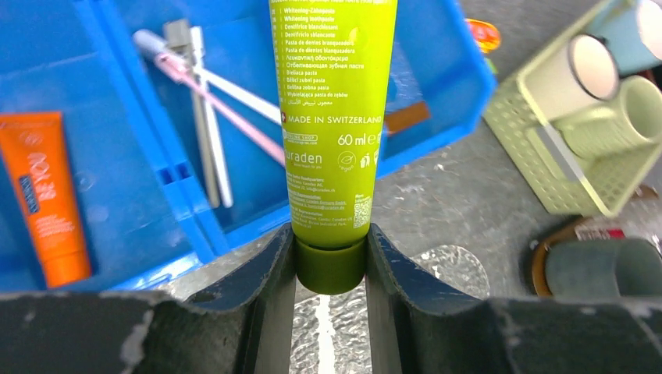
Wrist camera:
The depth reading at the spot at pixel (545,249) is 43.2 cm.
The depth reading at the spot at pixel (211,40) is 35.5 cm.
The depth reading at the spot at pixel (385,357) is 8.2 cm.
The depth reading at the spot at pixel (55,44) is 28.7 cm.
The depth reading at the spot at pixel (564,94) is 41.4 cm.
